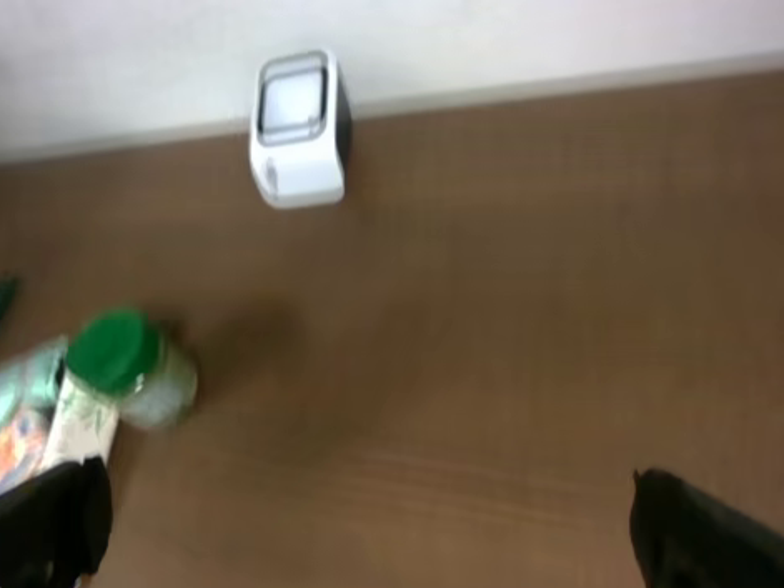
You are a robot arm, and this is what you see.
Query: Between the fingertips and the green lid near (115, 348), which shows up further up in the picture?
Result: The green lid near (115, 348) is further up in the picture.
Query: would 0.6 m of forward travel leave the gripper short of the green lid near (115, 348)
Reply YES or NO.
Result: NO
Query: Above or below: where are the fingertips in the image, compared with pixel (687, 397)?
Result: The fingertips appear below pixel (687, 397) in the image.
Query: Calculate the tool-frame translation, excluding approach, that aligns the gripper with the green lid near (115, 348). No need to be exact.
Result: Move the gripper 7 in to the left and 5 in down.
